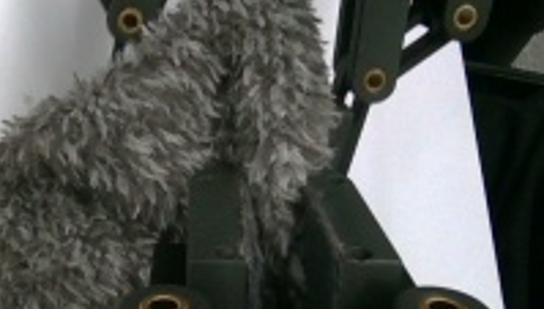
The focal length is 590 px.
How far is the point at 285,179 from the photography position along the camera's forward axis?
0.300 feet

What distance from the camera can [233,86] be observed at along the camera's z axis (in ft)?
0.312

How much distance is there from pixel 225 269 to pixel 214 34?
41 mm

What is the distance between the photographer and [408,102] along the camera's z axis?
220 millimetres

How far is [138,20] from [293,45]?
0.147 ft

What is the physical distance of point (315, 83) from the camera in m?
0.097

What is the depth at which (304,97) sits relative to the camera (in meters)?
0.096

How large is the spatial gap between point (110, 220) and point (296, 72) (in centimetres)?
3.8

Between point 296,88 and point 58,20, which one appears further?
point 58,20

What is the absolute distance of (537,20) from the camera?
0.482m

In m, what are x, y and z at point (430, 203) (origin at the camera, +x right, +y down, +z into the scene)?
(0.053, 0.017, 0.208)

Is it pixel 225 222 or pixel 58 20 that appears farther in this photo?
pixel 58 20

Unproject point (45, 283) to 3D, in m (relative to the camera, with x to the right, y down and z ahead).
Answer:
(-0.035, 0.020, 0.088)

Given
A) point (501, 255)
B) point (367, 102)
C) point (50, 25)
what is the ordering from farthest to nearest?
point (501, 255), point (50, 25), point (367, 102)

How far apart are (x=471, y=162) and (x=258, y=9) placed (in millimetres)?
144

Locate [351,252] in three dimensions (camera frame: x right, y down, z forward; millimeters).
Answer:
(10, 12, 76)

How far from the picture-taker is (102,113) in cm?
9.3

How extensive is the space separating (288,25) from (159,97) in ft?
0.077

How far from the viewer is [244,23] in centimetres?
9.5

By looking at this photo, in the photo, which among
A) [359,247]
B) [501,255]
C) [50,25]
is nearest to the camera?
[359,247]

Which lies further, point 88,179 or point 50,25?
point 50,25

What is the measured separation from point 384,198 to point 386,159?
1.4 cm

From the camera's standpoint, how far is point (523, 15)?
0.474 meters
